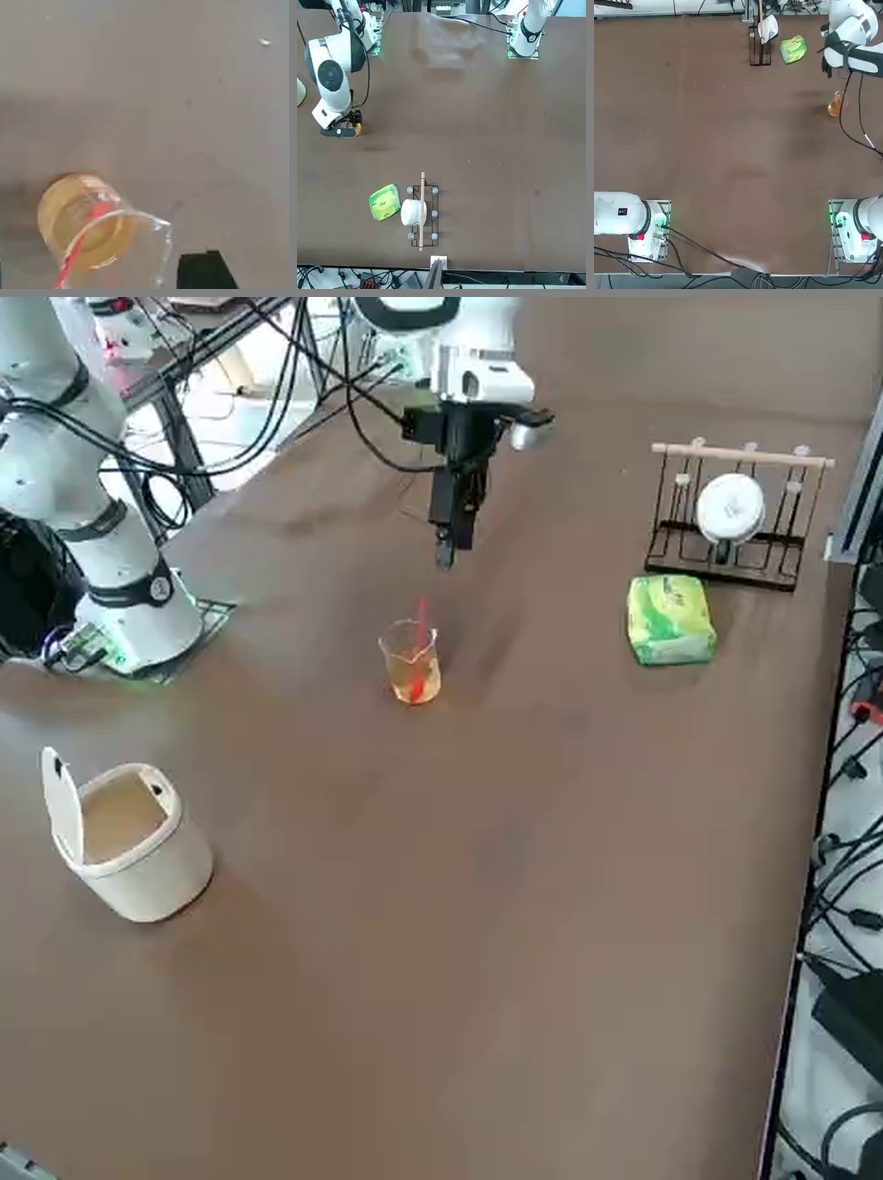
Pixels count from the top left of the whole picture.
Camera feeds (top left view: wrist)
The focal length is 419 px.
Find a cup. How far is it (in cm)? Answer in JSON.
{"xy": [105, 249], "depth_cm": 33.1}
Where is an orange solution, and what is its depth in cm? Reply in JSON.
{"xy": [79, 219], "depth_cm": 28.5}
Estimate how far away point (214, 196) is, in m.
0.41
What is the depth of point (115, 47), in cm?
34.0
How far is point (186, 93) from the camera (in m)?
0.37
